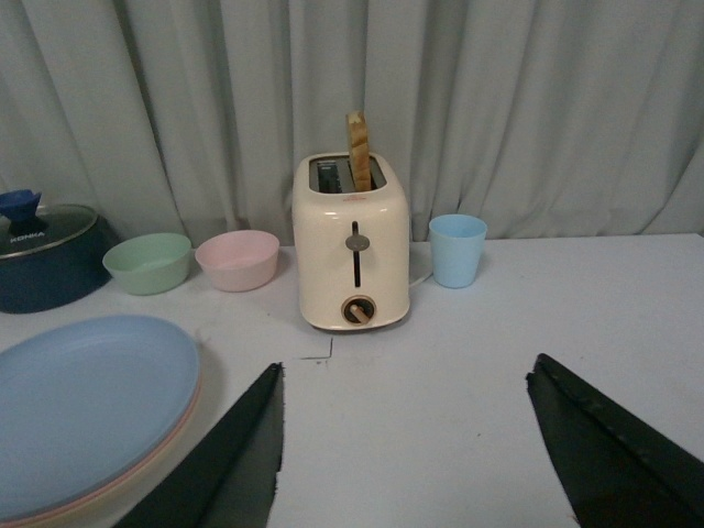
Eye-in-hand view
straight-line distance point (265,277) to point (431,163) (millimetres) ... 288
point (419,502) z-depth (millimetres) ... 337
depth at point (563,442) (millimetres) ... 87
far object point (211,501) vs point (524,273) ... point (524,273)
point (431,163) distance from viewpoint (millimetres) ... 633
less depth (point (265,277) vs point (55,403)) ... point (55,403)
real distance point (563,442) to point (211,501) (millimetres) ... 67
